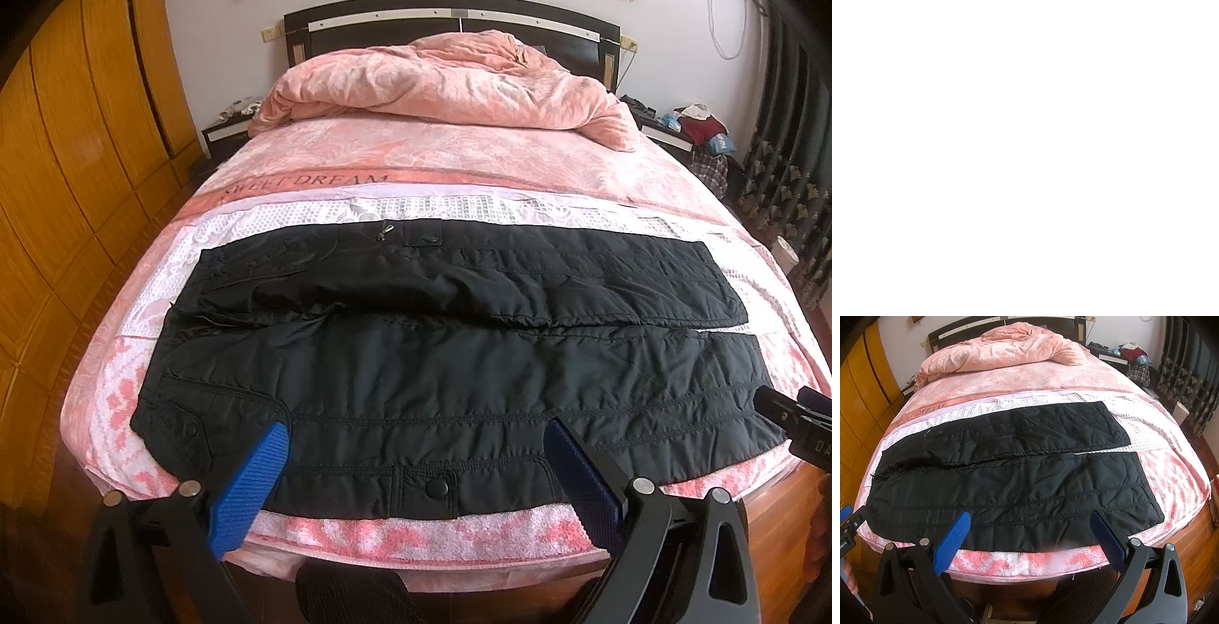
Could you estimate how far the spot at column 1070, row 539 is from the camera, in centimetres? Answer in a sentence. Along the camera's viewing axis, the spot at column 1070, row 539 is 20.7 centimetres out.
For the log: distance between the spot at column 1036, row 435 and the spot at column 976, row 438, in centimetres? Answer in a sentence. The straight-line distance between the spot at column 1036, row 435 and the spot at column 976, row 438 is 15.2 centimetres.
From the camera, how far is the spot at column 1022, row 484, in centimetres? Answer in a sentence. The range from the camera to the spot at column 1022, row 484 is 27.1 centimetres.
